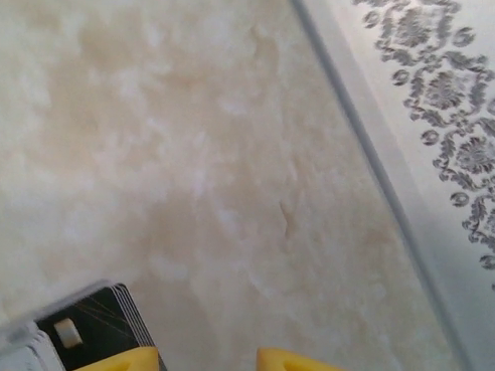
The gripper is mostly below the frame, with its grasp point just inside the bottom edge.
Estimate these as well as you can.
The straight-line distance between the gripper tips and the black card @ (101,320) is 78 millimeters.
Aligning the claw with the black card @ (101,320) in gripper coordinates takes 43 millimeters left and 33 millimeters down.
